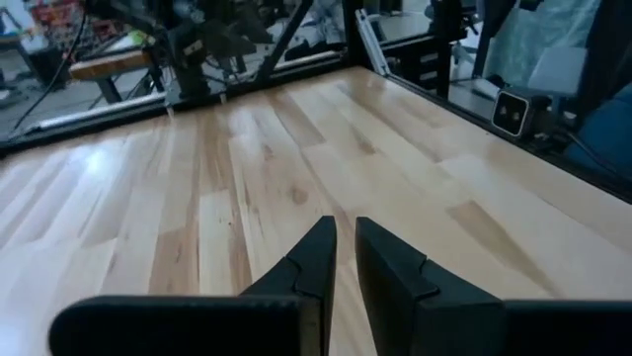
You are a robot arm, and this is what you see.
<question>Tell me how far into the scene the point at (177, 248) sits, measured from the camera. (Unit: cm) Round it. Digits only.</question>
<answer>32</answer>
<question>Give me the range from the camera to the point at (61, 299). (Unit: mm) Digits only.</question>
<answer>285</answer>
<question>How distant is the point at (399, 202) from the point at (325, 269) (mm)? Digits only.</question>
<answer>271</answer>
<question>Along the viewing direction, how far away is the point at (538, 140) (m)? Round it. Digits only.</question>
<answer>0.37</answer>
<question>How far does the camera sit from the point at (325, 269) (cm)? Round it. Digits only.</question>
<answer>7</answer>
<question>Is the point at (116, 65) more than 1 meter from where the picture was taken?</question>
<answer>yes</answer>
